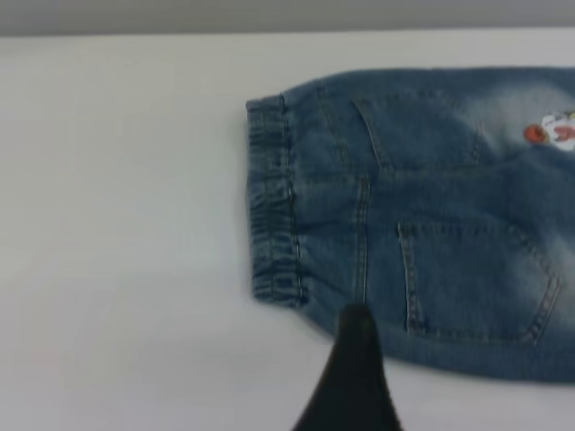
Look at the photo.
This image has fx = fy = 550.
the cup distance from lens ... no cup in view
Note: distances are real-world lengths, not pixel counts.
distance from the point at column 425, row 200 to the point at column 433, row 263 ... 70 mm
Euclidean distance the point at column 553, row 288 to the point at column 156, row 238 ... 357 mm
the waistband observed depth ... 525 mm
